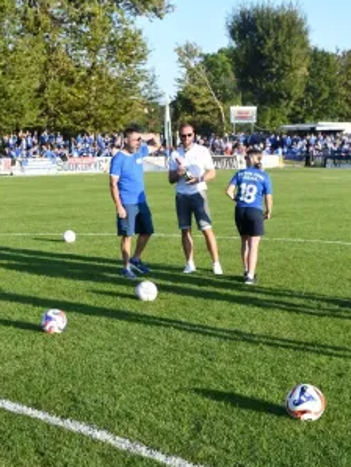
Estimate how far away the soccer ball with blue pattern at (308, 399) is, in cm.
478.5
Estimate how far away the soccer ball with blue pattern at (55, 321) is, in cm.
718.0
